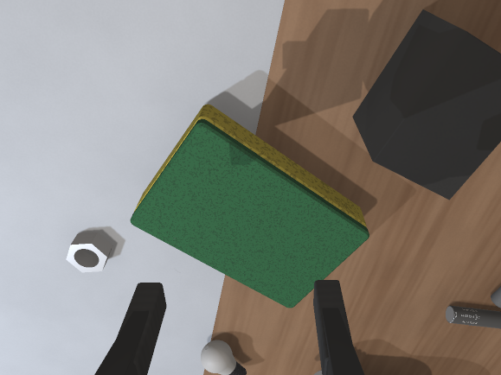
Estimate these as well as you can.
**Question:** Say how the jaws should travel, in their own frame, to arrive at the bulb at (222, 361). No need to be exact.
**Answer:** 2 cm to the left, 13 cm down, 8 cm forward

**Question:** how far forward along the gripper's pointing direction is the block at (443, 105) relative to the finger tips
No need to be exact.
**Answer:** 5 cm

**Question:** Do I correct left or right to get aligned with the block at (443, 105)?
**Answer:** Right

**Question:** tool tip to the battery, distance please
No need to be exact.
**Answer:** 19 cm

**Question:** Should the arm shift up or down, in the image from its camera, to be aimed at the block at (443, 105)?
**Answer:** Up

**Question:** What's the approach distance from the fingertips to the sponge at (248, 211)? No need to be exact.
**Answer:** 7 cm

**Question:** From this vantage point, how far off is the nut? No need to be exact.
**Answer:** 24 cm

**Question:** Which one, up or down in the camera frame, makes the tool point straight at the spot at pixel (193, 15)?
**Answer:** Up

